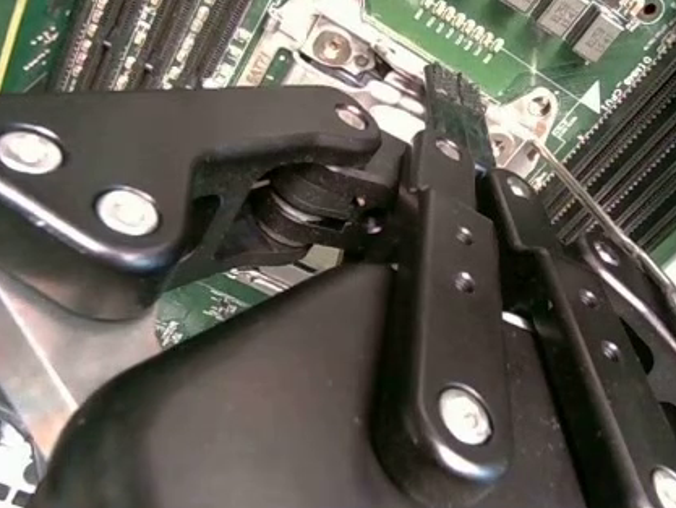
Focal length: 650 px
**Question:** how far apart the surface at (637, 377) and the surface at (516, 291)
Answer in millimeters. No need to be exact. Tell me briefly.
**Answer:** Approximately 26 millimeters.

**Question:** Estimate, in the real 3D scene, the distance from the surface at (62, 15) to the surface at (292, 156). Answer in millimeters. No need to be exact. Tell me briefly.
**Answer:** It comes to 75 millimeters.

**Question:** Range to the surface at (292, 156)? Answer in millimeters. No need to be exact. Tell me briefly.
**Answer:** 105 millimeters from the camera.

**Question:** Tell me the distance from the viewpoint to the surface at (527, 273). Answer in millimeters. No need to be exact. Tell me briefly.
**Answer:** Roughly 106 millimeters from the viewpoint.

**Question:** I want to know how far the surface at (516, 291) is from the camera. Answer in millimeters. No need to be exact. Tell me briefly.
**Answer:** It's 108 millimeters away.

